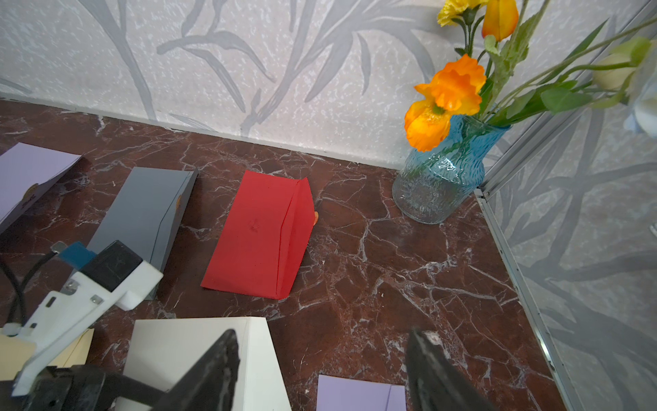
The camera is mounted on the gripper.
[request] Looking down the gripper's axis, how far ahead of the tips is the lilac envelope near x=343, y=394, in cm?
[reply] 9.4 centimetres
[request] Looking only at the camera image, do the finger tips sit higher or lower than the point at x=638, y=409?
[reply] higher
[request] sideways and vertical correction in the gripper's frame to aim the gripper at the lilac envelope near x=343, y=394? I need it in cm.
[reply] right by 2.6 centimetres, then down by 22.8 centimetres
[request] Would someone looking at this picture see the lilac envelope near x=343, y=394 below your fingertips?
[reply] yes
